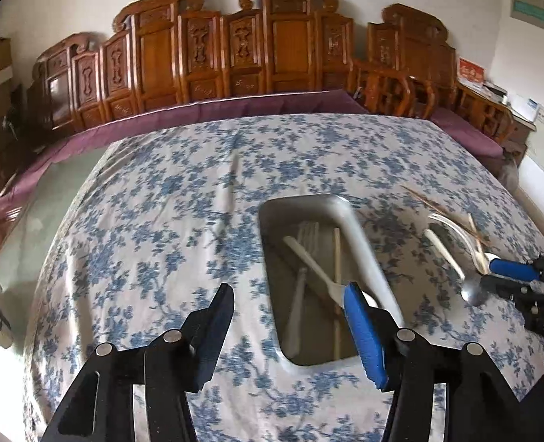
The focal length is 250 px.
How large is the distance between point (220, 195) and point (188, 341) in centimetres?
34.8

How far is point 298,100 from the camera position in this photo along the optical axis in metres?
1.051

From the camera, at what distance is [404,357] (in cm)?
6.1

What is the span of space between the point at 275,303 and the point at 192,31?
1315 millimetres

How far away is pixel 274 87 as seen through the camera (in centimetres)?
115.3

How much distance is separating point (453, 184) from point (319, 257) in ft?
1.263

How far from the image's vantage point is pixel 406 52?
3.447ft

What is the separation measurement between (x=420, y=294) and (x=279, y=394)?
212 millimetres

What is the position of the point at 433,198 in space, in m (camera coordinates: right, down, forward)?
(0.312, -0.047, 0.401)

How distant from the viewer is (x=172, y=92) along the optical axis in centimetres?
109.0

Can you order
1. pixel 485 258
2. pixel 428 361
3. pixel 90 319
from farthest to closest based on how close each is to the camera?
pixel 485 258 → pixel 90 319 → pixel 428 361

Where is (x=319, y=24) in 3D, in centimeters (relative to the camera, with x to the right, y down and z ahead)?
(22.7, -103.5, 96.9)

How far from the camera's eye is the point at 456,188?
0.426 meters

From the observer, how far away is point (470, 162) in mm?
517

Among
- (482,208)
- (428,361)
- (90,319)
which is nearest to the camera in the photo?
(428,361)

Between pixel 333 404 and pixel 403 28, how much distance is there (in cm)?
169.3

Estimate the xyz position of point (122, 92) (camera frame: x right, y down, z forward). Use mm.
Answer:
(-828, -698, 1031)

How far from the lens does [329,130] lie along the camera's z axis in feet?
1.923

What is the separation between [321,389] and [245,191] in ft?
1.051

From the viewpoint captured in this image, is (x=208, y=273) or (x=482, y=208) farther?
(x=482, y=208)

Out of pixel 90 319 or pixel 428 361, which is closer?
pixel 428 361

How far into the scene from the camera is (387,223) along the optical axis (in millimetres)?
357

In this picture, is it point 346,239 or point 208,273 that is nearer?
point 208,273
